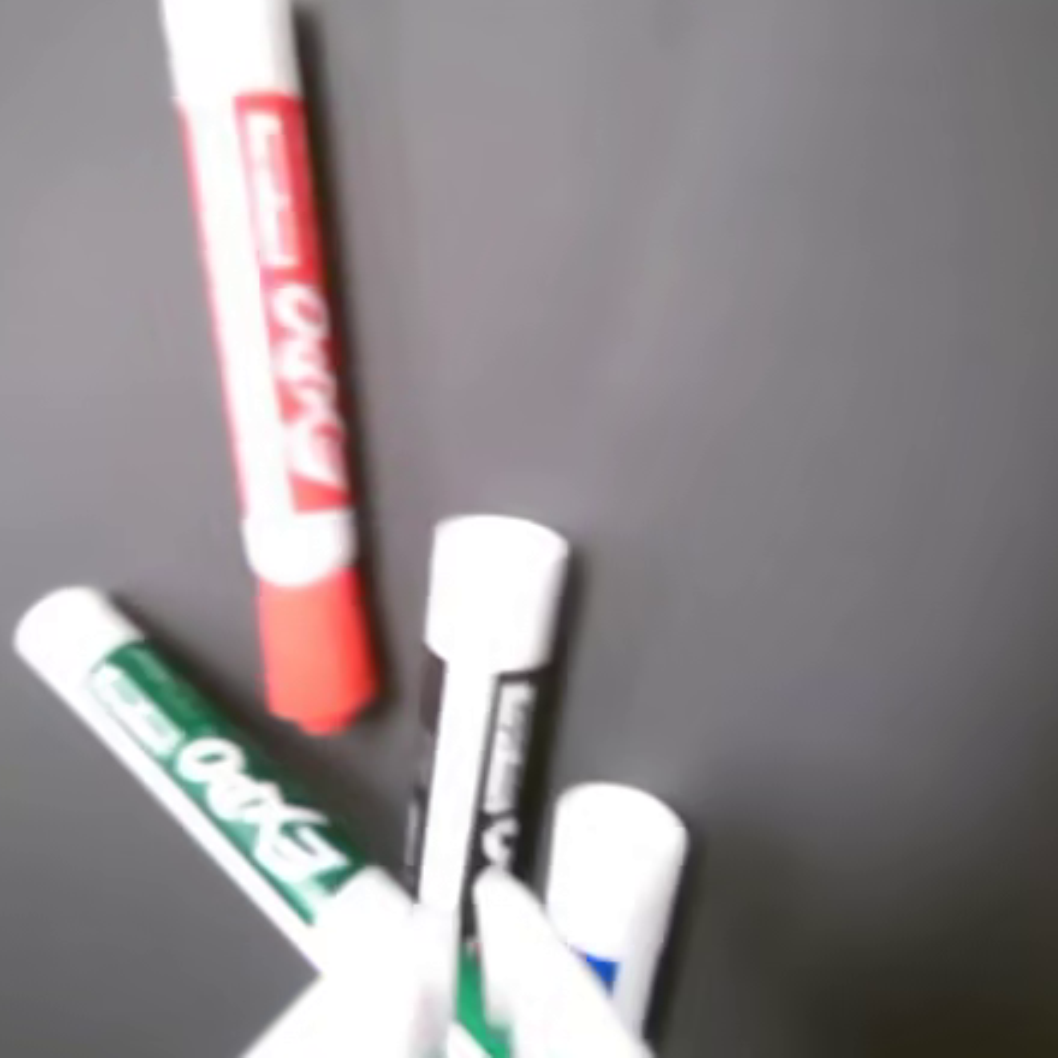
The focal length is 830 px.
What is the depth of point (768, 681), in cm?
13.2
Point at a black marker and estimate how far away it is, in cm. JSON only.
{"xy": [479, 722], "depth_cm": 13.7}
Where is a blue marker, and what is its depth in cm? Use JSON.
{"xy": [614, 888], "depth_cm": 13.2}
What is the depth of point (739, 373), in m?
0.12
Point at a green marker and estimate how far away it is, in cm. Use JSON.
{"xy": [183, 763], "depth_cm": 15.9}
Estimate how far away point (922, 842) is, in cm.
12.7
